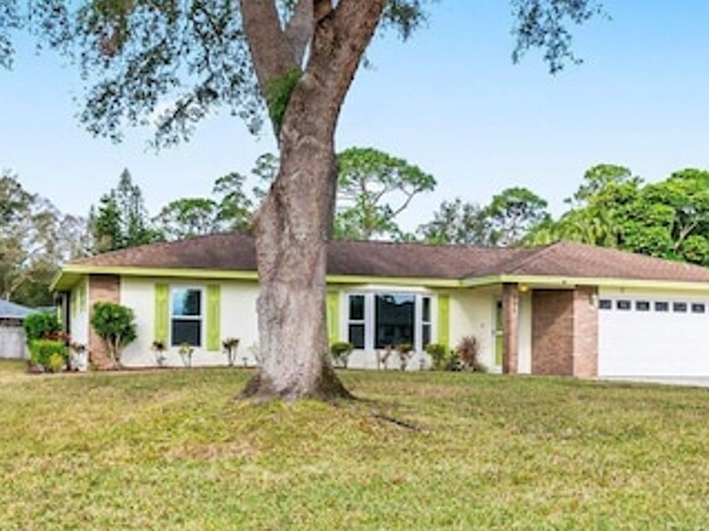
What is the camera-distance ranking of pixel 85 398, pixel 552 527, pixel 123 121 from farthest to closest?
1. pixel 123 121
2. pixel 85 398
3. pixel 552 527

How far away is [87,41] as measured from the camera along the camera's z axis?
12.3 meters

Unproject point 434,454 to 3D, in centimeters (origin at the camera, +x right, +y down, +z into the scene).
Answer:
(71, 168, 711)

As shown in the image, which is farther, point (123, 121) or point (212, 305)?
point (212, 305)

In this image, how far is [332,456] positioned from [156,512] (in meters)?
1.84

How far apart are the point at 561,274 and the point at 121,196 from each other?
26.0m

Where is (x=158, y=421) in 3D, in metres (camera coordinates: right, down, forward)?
(-2.01, 1.60, 8.23)

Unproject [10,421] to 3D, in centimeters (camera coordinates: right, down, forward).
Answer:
(-409, 185, 948)

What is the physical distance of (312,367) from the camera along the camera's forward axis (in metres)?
8.53

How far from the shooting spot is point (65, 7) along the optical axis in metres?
11.5

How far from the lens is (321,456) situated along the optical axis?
22.6ft

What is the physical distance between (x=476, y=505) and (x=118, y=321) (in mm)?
13248

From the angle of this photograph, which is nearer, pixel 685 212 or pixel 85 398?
pixel 85 398

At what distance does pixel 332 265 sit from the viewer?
64.4 feet

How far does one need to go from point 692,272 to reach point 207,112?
13.2 metres

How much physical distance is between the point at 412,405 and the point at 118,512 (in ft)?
16.1

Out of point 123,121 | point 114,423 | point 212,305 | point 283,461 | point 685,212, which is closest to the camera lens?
point 283,461

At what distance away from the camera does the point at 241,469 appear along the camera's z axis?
652 centimetres

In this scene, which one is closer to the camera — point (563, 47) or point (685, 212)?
point (563, 47)

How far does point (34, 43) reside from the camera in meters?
11.8

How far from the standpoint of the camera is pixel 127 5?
11095 mm

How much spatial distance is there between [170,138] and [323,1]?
6.36 metres

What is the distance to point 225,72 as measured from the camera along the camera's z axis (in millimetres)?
13788
